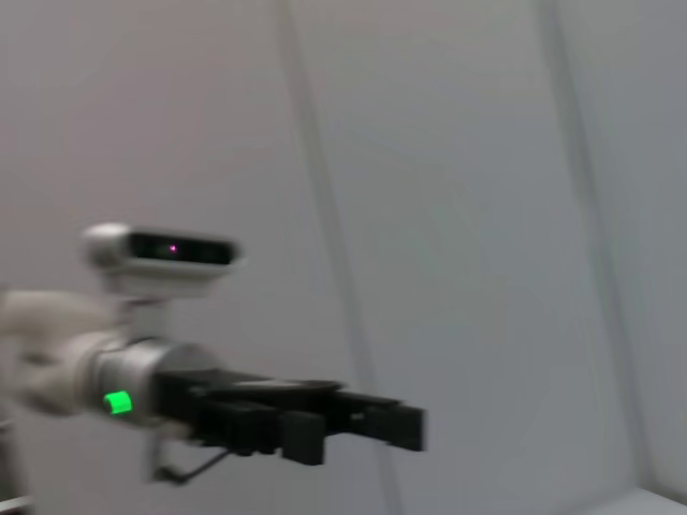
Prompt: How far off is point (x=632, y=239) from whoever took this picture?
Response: 901 millimeters

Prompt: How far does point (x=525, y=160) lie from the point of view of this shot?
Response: 910 millimeters

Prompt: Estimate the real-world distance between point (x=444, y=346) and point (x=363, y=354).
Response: 119 millimeters

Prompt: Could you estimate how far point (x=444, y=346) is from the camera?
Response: 878 millimeters

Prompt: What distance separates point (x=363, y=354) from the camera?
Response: 834 millimeters

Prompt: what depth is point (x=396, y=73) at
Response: 835 millimeters

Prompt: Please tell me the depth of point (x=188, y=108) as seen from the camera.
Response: 739 millimeters

